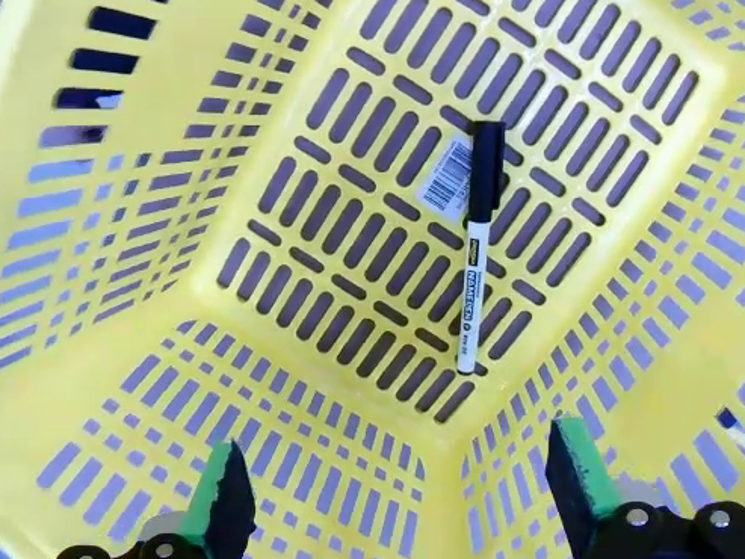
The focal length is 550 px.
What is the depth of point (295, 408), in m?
0.29
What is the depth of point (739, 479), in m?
0.14
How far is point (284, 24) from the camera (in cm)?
21.3
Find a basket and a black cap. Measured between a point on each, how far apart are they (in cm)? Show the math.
Basket: pixel (182, 240), depth ≈ 26.5 cm
Black cap: pixel (488, 133), depth ≈ 25.1 cm
Difference in the image plane ≈ 15.9 cm
Depth difference = 26.5 − 25.1 = 1.4 cm
Straight-line distance = √(difference in the image plane² + depth difference²) = √(15.9² + 1.4²) = 16.0 cm
